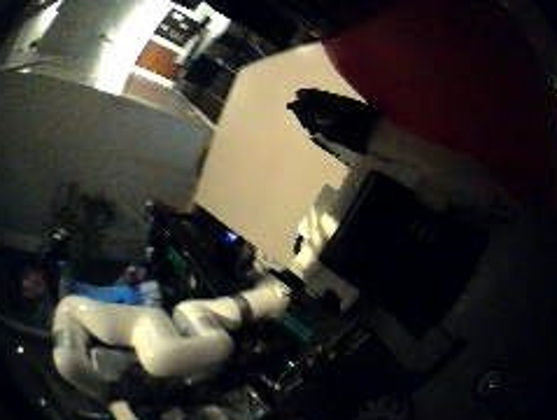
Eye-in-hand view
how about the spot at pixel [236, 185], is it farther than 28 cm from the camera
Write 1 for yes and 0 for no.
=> 1
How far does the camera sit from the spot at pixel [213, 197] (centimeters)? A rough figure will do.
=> 80 cm
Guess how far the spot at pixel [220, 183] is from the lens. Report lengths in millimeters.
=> 781 mm
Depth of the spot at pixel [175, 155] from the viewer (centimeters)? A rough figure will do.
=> 166 cm
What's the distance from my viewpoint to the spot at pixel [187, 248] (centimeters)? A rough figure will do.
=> 74 cm
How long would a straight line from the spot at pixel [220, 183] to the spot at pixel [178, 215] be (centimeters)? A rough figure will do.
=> 48 cm
